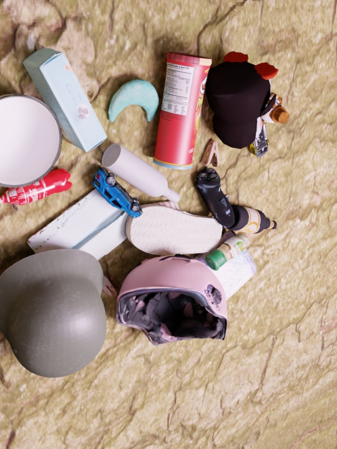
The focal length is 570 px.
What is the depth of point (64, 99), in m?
0.953
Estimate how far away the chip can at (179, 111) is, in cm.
111.9
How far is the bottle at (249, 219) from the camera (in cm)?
136.8
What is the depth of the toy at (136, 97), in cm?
108.4
